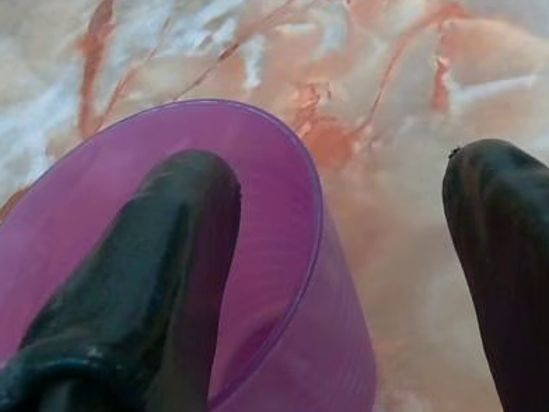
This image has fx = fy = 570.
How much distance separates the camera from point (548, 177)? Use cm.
I'd estimate 7.5cm.
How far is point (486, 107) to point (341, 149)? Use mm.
Just about 56mm.
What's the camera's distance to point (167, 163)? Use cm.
8.9cm from the camera.
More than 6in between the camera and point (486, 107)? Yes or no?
yes
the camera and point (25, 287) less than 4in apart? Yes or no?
no
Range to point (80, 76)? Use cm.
Point (80, 76) sits about 33.4cm away.
